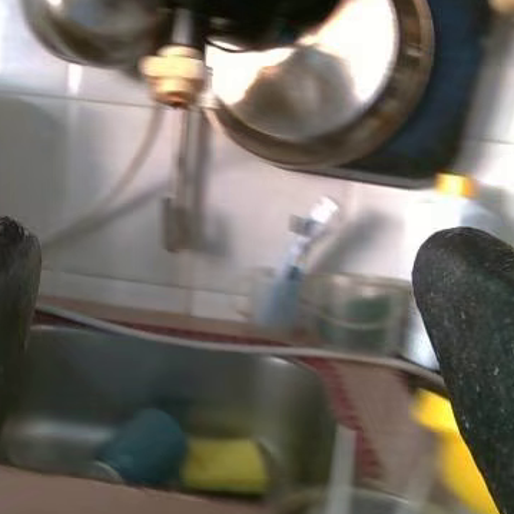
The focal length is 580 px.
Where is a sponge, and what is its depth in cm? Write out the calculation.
Position in the image: (225, 466)
Opposite edges: (186, 462), (267, 468)
Apparent size = √((267 − 186)² + (468 − 462)²) = 81 px
True size ≈ 9.3 cm
Distance = focal length × true size / apparent size = 580 × 9.3 / 81 = 66.6 cm
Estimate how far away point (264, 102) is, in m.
0.657
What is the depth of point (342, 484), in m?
0.347
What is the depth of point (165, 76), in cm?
53.6
